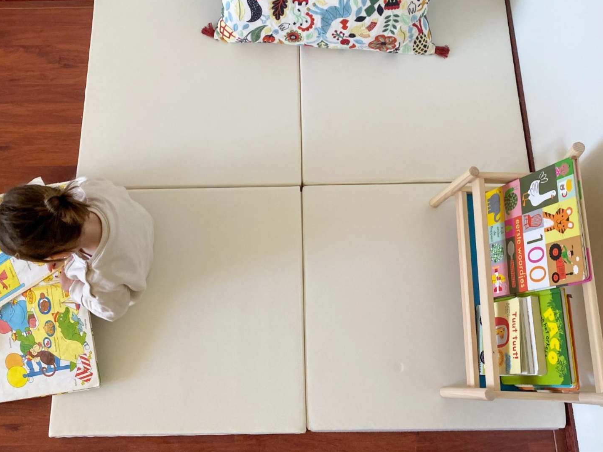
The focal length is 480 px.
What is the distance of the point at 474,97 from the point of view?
1544mm

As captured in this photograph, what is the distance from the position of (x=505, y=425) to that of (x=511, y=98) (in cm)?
98

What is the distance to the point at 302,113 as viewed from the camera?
5.01ft

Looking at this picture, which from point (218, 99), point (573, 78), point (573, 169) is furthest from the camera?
point (218, 99)

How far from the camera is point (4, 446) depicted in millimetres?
1398

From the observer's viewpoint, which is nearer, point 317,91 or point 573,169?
point 573,169

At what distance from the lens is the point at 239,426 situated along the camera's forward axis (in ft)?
4.12

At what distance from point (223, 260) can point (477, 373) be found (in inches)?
29.0

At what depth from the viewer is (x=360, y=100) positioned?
154 centimetres

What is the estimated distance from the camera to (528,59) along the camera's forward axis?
5.01ft

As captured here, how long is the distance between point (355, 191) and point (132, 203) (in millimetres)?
642

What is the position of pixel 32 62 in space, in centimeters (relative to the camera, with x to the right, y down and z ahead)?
(-101, -61, 176)

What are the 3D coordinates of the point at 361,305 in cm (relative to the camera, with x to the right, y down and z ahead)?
(17, 22, 133)

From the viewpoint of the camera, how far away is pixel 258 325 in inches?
52.0

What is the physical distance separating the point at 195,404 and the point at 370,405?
0.47 m

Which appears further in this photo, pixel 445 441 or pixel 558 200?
pixel 445 441

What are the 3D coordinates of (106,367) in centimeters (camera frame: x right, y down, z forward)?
(-54, 39, 130)

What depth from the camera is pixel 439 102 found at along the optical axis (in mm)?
1537

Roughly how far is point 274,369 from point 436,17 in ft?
4.20

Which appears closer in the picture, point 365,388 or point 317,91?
point 365,388

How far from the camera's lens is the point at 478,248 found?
1.18 m

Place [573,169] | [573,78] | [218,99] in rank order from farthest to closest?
[218,99], [573,78], [573,169]

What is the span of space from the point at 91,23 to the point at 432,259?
1555mm
